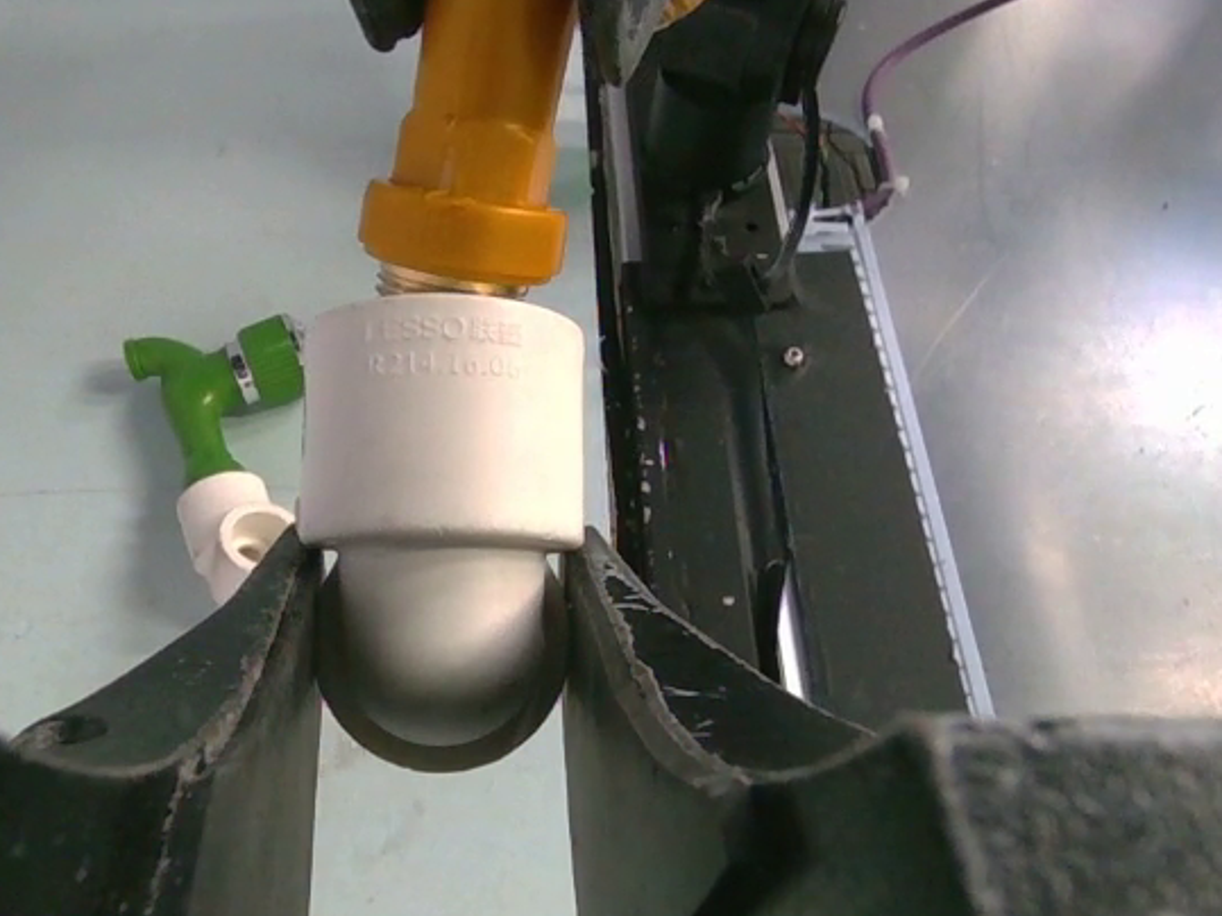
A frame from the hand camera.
Compared with the green tap, which side edge of the frame is the white elbow fitting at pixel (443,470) closer to, left or right? Right.
Which side should I shove the green tap from, left or right, so it slides out of the frame across the more distant side edge? Left.
To focus on the green tap instead of the white elbow fitting, should a photographer set the lens nearer or farther? Farther.
